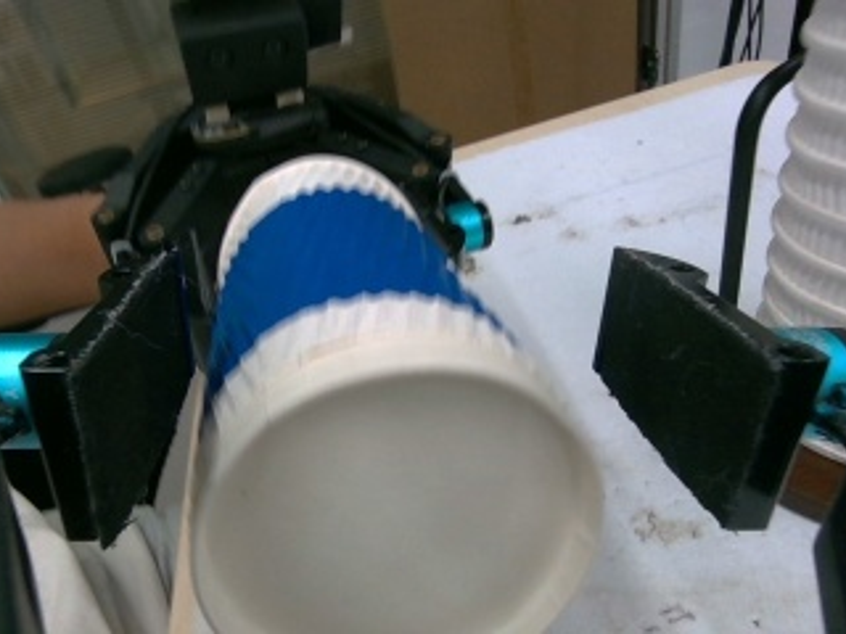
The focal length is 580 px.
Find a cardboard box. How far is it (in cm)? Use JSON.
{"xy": [503, 62], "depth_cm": 178.1}
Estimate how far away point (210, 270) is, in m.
0.16
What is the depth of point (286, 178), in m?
0.15
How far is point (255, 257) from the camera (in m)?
0.12
